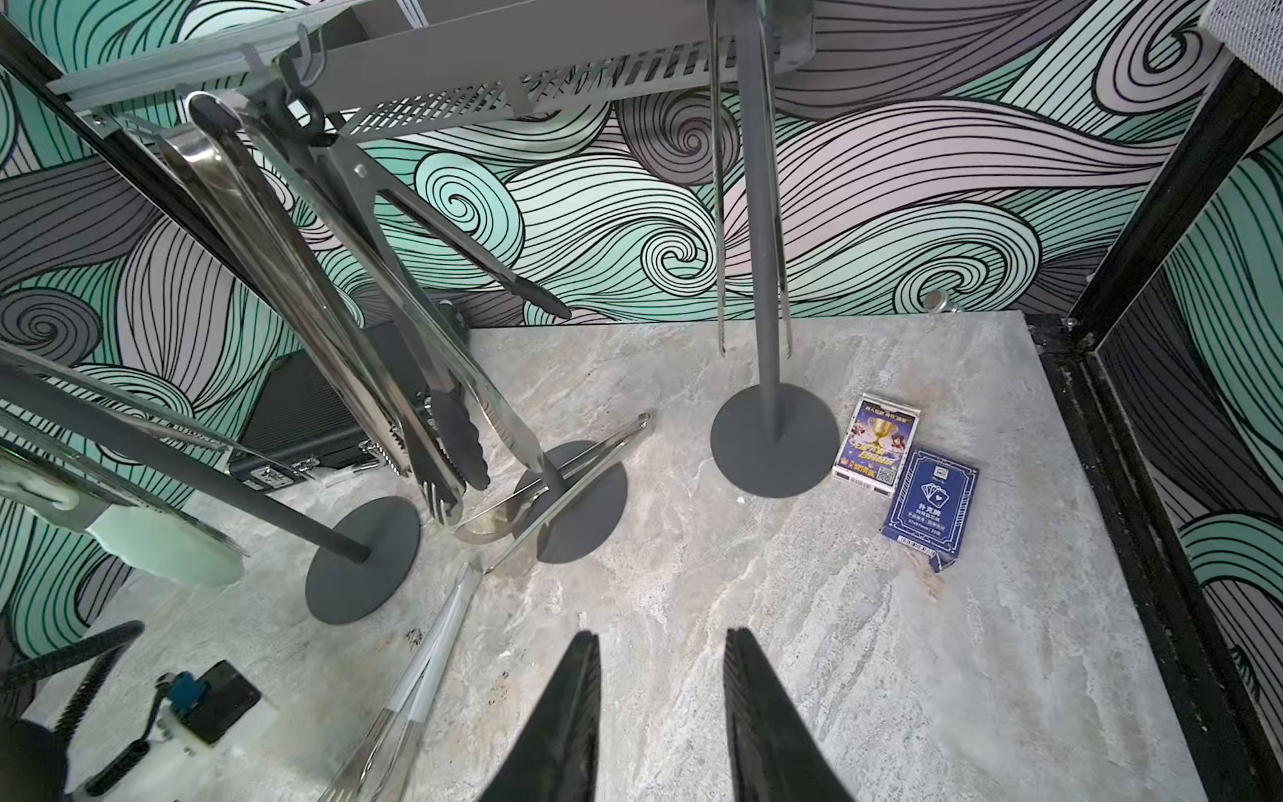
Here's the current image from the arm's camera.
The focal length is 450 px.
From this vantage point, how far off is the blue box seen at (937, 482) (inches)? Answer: 17.0 inches
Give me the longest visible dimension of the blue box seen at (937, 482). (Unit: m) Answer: 0.094 meters
